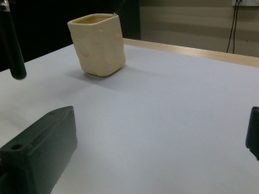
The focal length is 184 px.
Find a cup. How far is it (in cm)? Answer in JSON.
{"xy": [98, 45], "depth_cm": 33.8}
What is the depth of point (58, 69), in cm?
44.3
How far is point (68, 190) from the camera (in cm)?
18.9
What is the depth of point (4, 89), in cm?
38.9
